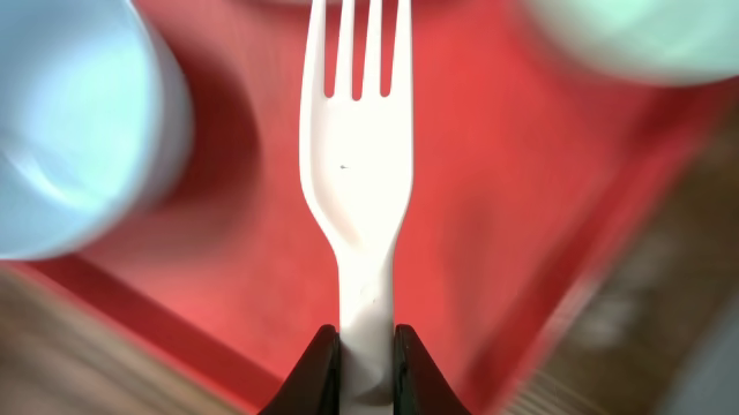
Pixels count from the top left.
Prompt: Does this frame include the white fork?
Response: yes

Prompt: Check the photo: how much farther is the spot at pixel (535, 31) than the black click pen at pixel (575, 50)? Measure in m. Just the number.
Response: black click pen not visible

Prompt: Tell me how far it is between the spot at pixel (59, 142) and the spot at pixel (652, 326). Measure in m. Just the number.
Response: 0.291

